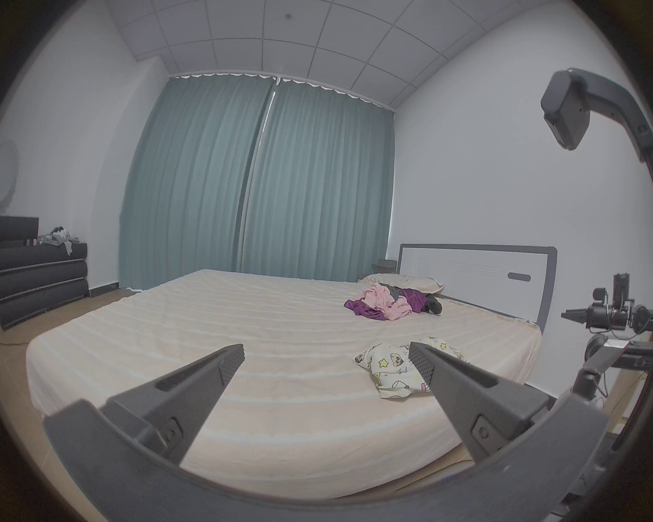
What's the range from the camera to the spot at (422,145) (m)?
1.62 m
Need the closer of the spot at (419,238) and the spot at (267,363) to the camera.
The spot at (267,363)
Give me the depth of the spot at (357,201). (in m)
2.04 m
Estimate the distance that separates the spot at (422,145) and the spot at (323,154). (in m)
1.14 m
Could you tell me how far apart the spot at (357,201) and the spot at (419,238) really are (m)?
0.84 m
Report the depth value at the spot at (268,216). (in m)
1.78 m
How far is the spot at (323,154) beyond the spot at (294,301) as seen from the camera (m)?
0.99 m
